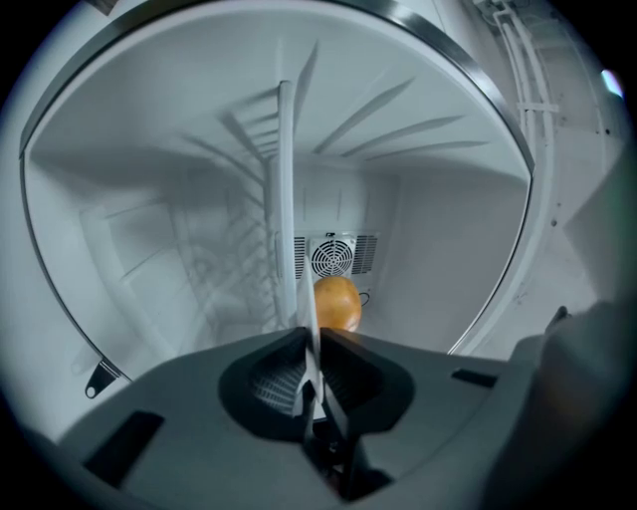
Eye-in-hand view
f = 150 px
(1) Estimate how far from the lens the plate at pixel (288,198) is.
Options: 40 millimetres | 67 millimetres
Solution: 67 millimetres
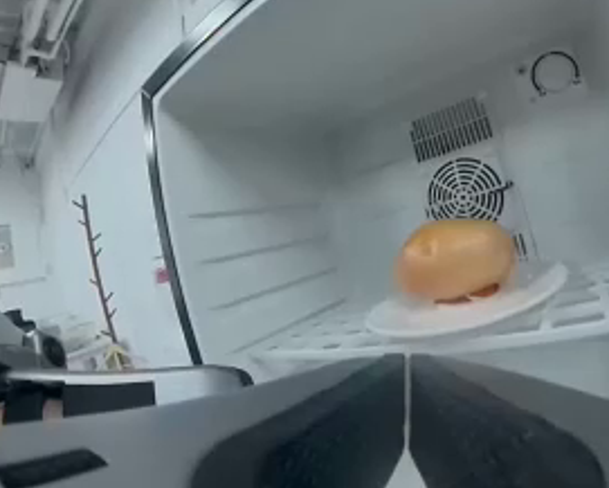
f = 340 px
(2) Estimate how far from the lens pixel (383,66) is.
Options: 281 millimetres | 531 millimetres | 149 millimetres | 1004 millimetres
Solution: 281 millimetres
